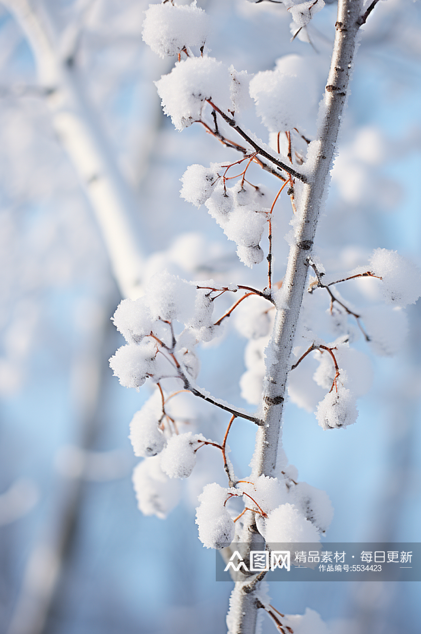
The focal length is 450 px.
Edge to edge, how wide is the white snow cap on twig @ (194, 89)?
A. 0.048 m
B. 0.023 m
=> B
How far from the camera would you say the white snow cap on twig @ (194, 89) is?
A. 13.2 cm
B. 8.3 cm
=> A
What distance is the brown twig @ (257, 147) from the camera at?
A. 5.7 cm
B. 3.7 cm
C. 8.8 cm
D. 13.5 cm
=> D
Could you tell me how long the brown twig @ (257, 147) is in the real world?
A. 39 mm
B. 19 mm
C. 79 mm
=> A
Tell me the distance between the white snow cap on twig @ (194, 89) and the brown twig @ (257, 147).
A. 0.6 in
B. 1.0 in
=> B
